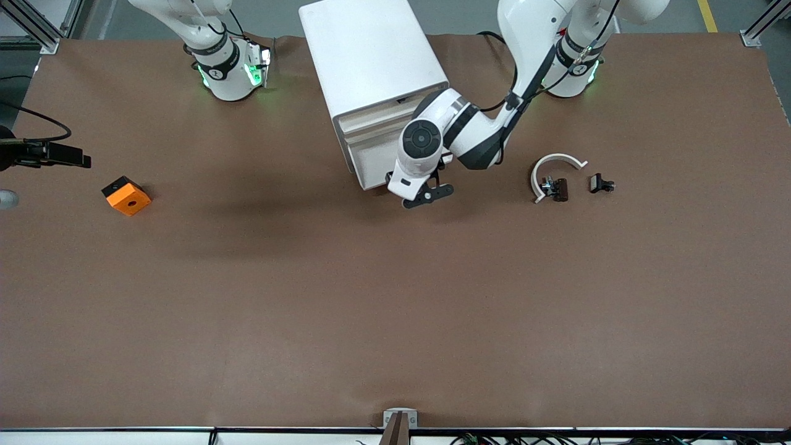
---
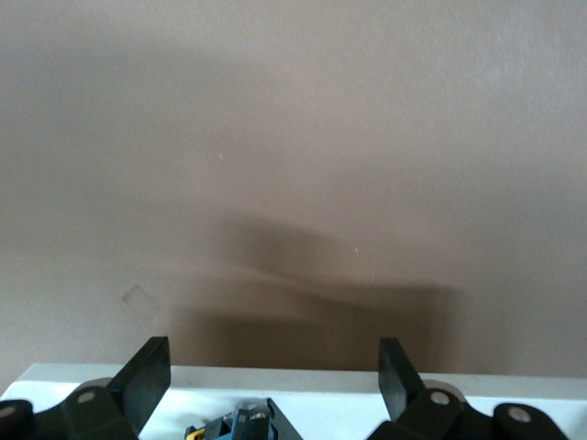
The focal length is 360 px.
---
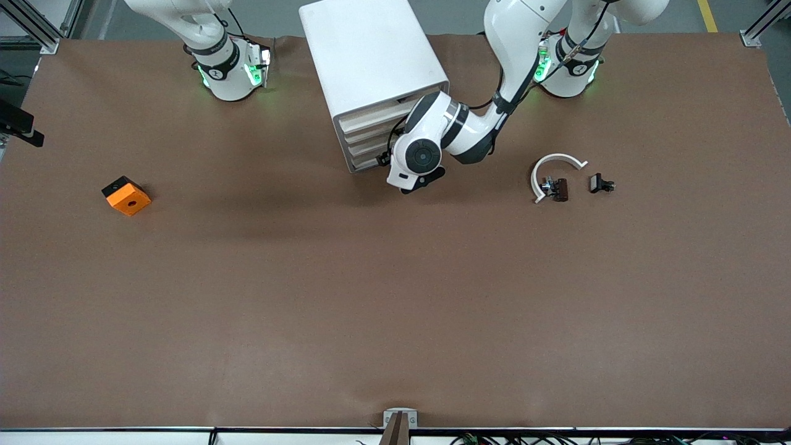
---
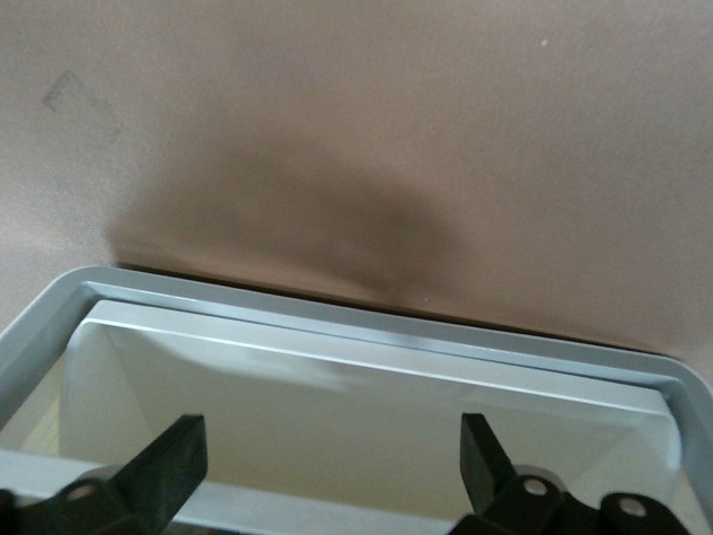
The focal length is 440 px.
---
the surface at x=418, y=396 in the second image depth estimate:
10.7 cm
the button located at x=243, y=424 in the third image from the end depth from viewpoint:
16.6 cm
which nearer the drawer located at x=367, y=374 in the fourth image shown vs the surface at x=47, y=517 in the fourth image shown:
The surface at x=47, y=517 in the fourth image shown
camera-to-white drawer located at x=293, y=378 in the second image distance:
17.3 cm
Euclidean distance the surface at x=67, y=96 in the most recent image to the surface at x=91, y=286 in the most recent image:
7.9 cm
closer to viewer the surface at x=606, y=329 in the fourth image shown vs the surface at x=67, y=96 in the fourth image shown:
The surface at x=67, y=96 in the fourth image shown
